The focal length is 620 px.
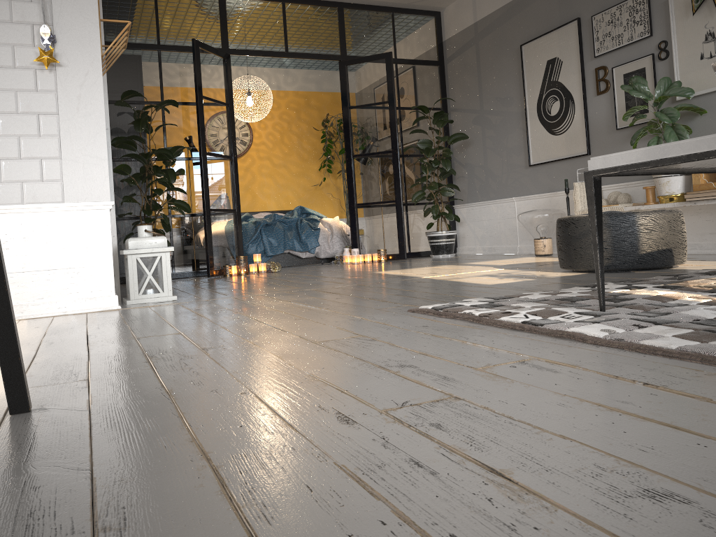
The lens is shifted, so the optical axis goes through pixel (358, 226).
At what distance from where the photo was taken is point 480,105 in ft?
23.0

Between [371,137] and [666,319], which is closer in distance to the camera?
[666,319]

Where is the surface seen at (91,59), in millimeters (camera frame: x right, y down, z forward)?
(-1465, -914, 3398)

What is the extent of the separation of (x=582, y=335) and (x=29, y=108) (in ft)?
9.83

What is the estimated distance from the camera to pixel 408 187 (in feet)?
24.2

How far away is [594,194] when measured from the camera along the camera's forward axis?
1931mm

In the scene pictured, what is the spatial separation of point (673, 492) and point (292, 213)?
23.6 ft

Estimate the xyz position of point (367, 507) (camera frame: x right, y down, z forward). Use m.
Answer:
(0.01, 0.33, 0.71)

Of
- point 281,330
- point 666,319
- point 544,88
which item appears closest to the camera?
point 666,319

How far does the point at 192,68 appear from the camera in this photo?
252 inches

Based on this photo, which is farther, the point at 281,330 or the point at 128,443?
the point at 281,330

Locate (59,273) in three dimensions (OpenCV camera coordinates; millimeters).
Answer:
(-1601, 251, 3313)

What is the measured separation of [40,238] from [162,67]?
11.3 feet

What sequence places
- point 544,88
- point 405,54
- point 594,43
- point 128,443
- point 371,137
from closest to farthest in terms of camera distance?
1. point 128,443
2. point 594,43
3. point 544,88
4. point 371,137
5. point 405,54

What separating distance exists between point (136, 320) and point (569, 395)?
7.16 feet

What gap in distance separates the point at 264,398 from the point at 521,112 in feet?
18.5

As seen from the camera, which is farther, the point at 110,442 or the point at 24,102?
the point at 24,102

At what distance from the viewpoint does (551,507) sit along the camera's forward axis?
0.68m

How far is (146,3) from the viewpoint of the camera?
6.24 meters

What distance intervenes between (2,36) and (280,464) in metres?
3.22

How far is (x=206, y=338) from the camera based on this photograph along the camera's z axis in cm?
210

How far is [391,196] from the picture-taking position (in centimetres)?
687

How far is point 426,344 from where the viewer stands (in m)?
1.72
